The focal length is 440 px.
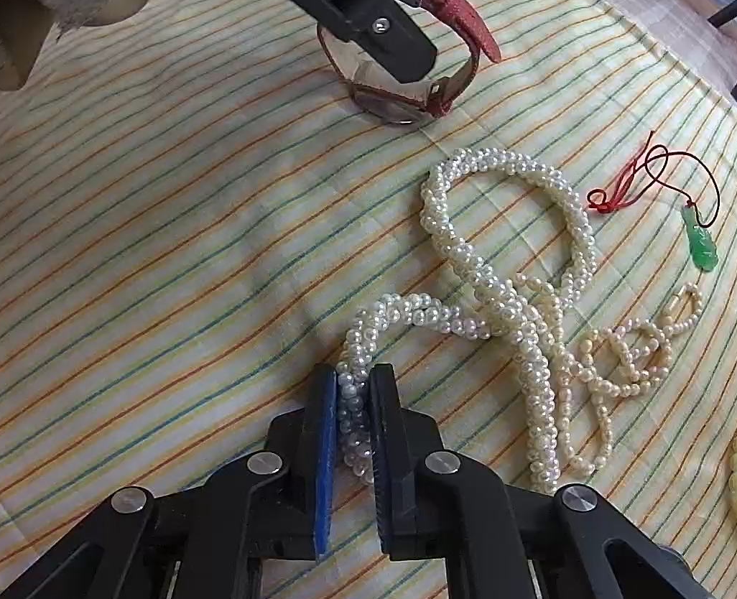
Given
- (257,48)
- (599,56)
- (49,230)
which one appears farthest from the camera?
(599,56)

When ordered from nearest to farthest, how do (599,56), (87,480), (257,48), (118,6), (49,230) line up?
1. (118,6)
2. (87,480)
3. (49,230)
4. (257,48)
5. (599,56)

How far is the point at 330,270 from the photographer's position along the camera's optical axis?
132 mm

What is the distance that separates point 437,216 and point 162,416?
10.2 centimetres

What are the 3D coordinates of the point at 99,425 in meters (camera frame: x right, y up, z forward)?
(-0.077, -0.038, 0.107)

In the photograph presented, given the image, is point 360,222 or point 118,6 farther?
point 360,222

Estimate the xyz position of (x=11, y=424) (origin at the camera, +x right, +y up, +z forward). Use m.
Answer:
(-0.111, -0.042, 0.102)

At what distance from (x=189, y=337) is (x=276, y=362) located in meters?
0.03

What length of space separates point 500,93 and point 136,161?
0.486 feet

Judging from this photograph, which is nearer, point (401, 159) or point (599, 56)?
point (401, 159)

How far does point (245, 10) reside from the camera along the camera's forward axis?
171mm

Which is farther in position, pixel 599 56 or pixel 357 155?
pixel 599 56

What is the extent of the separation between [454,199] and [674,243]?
0.10m

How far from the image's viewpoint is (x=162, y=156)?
0.459 ft

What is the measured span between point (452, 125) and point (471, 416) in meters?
0.11

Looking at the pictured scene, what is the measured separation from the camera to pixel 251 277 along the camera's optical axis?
129 millimetres

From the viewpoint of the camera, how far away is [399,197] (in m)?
0.14

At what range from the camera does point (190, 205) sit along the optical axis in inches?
5.31

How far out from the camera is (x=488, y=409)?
0.12 meters

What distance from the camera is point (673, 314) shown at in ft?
0.45

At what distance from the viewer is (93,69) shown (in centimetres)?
15.2

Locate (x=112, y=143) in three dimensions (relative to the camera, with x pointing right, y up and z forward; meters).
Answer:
(-0.097, 0.058, 0.140)

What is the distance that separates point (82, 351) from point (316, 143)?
0.10 meters
